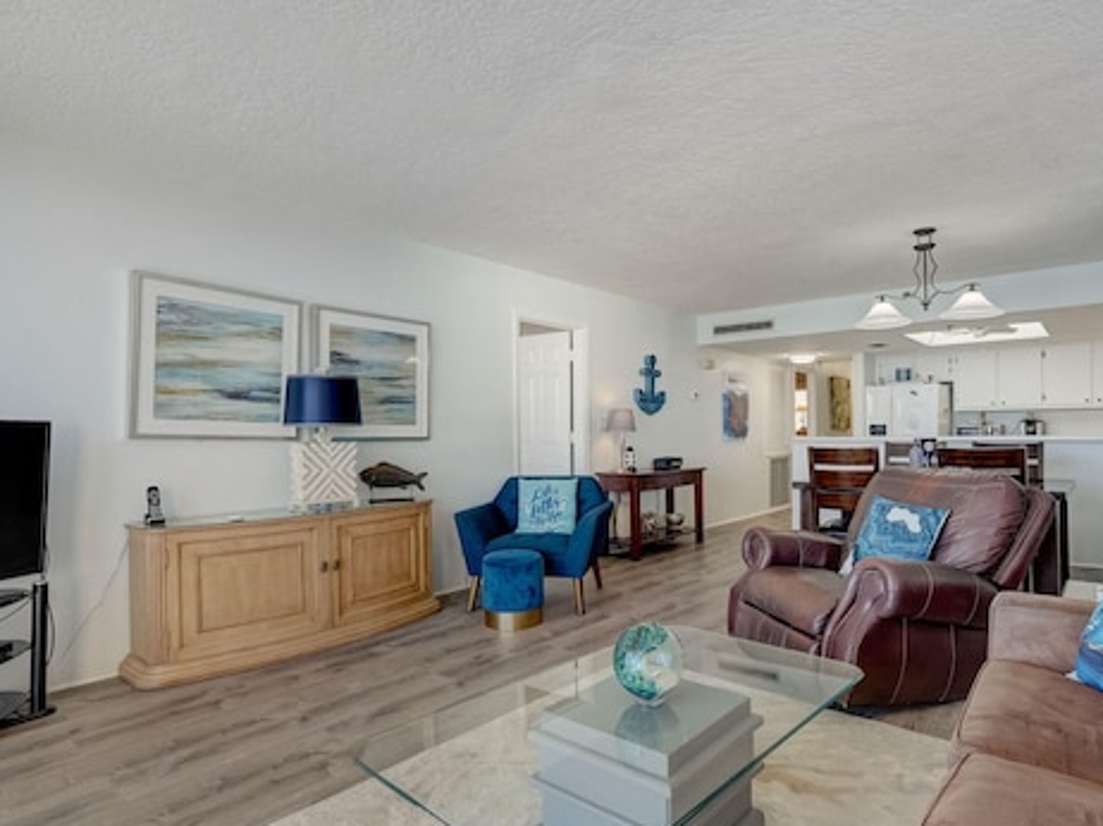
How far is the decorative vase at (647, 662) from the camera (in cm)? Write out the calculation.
Endpoints: (647, 621), (647, 703)
Physical size ~ 21.2 cm
Apparent size = 703 - 621 = 82 px
Focal length ~ 630 px
Depth = focal length * physical size / apparent size = 630 * 21.2 / 82 = 162.9 cm
